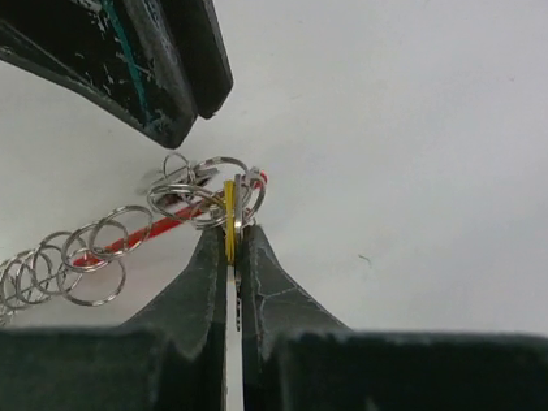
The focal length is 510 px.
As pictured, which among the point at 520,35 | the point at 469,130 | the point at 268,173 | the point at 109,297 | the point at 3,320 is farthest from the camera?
the point at 520,35

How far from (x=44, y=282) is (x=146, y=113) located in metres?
0.17

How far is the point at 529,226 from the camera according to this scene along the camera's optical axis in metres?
0.39

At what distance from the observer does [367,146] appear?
0.37 m

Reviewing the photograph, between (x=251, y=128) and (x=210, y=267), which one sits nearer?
(x=210, y=267)

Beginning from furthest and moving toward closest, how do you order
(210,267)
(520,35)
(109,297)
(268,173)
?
(520,35), (268,173), (109,297), (210,267)

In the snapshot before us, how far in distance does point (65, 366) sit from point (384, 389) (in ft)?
0.07

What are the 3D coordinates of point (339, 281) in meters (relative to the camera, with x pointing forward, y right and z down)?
(0.316, 0.039, 0.046)

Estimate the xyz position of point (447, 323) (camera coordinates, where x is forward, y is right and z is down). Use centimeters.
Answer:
(33.4, 11.0, 7.5)

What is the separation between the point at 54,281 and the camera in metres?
0.26

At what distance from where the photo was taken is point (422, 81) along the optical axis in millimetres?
413

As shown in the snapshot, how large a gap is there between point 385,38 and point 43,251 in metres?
0.31

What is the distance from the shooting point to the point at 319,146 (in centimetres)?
35.0

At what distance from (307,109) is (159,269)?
157 millimetres

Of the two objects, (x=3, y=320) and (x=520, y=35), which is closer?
(x=3, y=320)

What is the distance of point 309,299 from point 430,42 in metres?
0.40

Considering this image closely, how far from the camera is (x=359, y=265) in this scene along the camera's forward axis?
32.6 cm

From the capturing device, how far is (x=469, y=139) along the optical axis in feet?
1.33

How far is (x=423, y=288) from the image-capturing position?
0.34 metres

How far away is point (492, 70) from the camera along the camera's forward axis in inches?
17.79

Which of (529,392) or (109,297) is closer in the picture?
(529,392)

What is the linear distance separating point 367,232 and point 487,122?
16.5 cm

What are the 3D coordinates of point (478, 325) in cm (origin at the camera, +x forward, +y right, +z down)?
(34.2, 13.2, 7.8)
